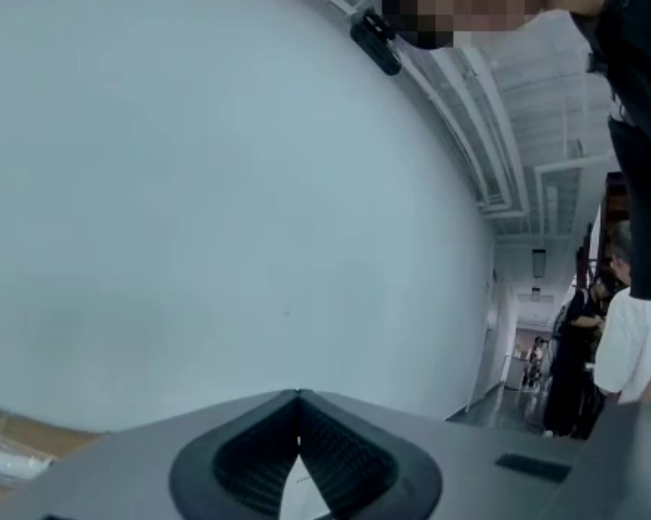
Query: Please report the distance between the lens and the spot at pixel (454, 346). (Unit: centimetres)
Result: It's about 160.5 cm away.
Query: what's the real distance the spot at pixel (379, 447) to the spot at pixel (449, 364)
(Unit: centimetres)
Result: ~192.3 cm
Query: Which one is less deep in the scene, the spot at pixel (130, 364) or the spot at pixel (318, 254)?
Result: The spot at pixel (130, 364), it seems.
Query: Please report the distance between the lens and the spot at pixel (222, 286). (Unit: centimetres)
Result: Roughly 52.8 cm.
